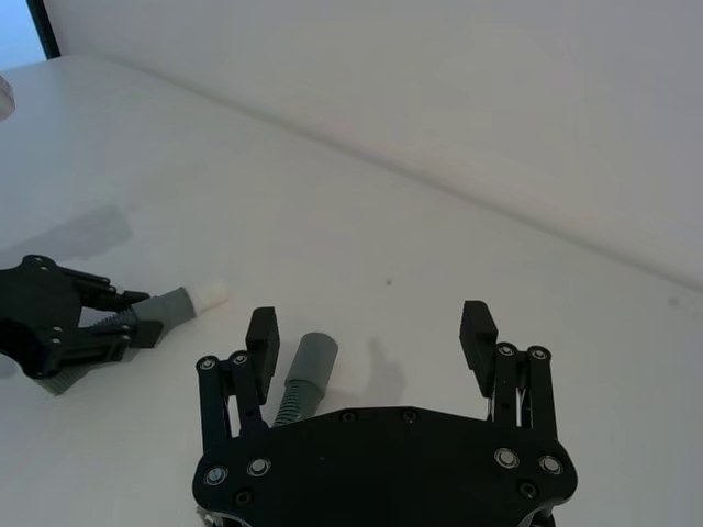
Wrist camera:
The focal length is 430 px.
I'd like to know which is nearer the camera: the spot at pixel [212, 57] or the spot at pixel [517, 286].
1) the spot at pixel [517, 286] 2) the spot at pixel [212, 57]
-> 1
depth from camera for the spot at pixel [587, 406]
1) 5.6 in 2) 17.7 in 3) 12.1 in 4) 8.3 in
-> 3
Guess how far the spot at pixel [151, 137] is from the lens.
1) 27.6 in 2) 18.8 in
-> 2
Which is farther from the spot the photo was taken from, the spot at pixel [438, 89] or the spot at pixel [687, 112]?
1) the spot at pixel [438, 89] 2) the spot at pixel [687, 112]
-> 1
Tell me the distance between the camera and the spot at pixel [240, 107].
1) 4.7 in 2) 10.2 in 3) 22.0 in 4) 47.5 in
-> 3
